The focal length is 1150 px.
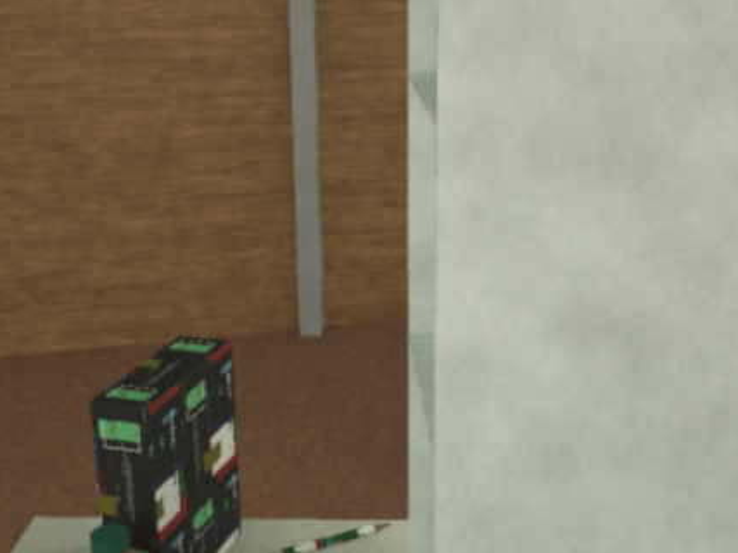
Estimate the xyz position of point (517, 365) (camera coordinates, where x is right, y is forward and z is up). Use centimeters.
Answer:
(9.7, 74.8, -5.8)

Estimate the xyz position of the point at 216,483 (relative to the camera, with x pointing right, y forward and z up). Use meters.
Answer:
(-0.142, 1.075, -0.193)

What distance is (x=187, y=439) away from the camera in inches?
39.61

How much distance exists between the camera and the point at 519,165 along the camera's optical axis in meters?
0.710

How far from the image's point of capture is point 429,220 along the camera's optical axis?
3.217 feet

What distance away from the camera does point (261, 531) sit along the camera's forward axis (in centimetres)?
114.5

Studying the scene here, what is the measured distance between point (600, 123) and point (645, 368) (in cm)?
16.6

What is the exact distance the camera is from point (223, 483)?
3.577ft

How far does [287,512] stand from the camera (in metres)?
2.762

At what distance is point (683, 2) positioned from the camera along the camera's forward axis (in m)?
0.685

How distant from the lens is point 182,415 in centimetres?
99.2

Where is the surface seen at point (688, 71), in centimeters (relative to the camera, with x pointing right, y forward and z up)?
(19.3, 69.7, 12.4)

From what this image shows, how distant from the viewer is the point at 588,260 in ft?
2.393
